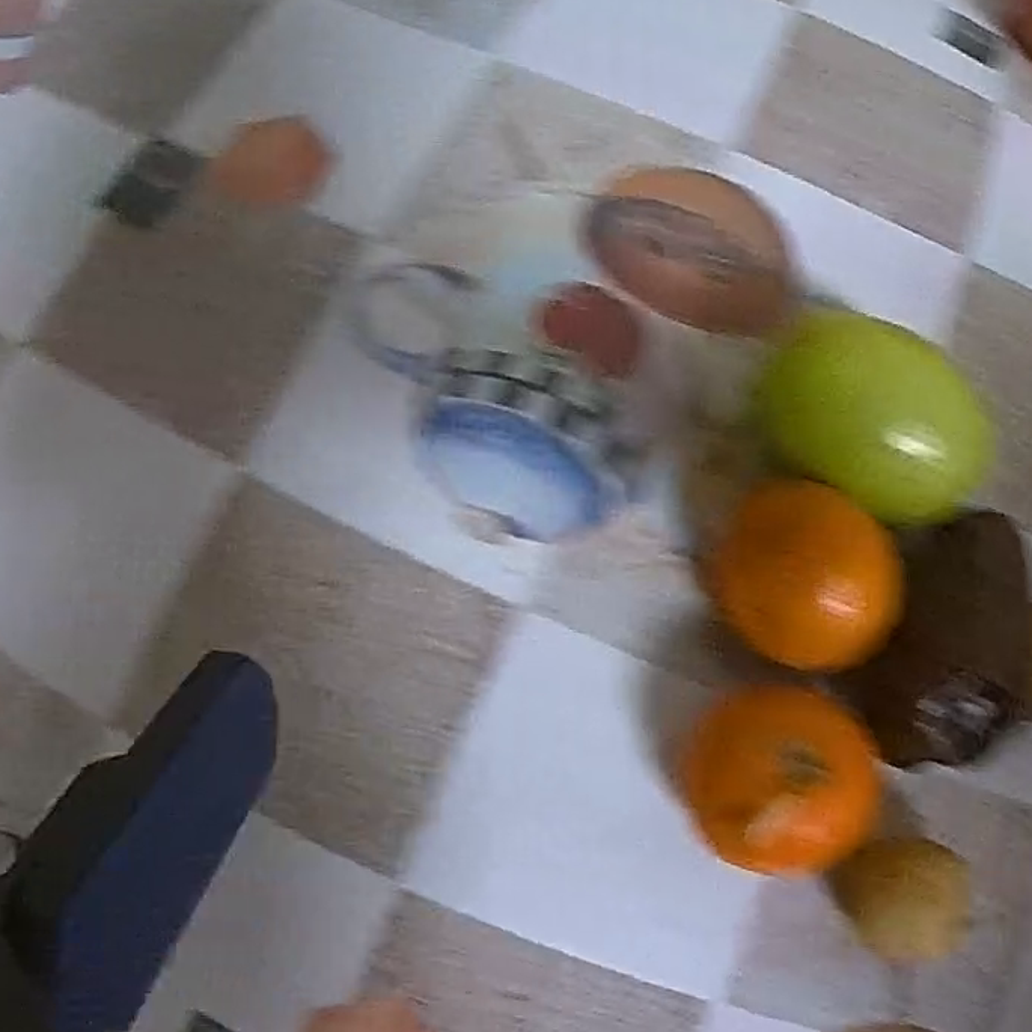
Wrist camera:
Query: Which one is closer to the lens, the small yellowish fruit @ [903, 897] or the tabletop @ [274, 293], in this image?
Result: The small yellowish fruit is in front.
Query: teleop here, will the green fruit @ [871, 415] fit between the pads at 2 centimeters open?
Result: No
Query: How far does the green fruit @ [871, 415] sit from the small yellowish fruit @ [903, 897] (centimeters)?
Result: That's roughly 9.1 centimeters.
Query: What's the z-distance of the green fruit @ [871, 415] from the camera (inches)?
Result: Maybe 6.6 inches.
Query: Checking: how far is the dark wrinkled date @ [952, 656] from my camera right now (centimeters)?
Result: It's roughly 15.8 centimeters from the lens.
